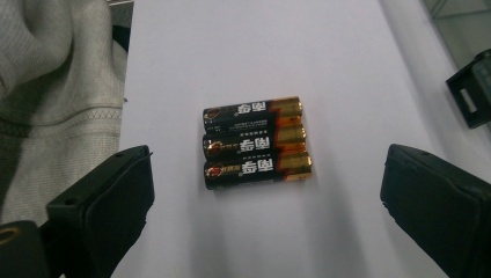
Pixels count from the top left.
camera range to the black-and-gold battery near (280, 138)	4.6 inches
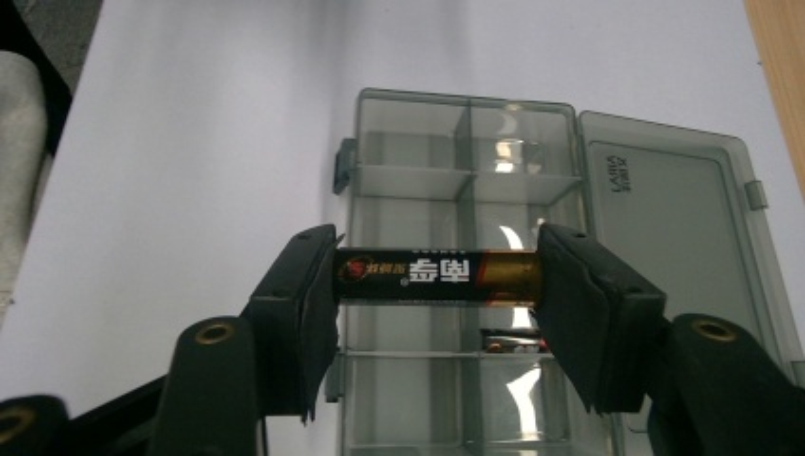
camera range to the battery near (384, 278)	3.3 inches
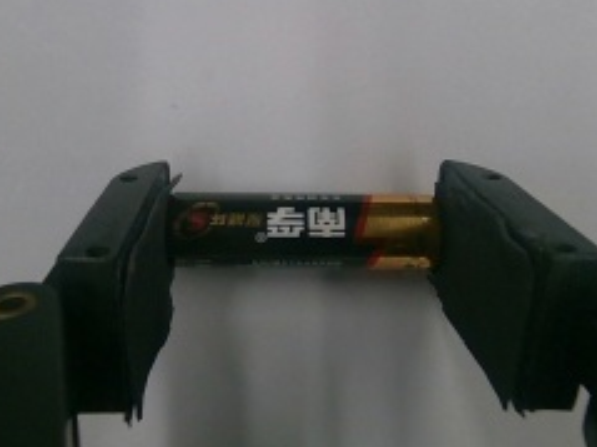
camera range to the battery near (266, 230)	3.3 inches
